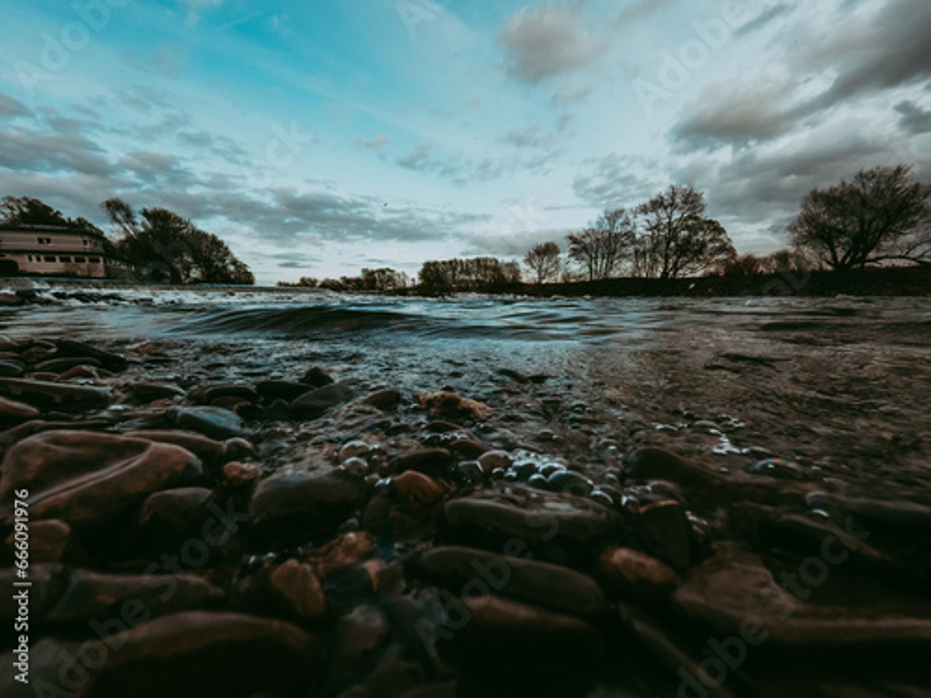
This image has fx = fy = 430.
In the real world, the longest dimension of the rock located at x=512, y=579 is about 11.0cm.
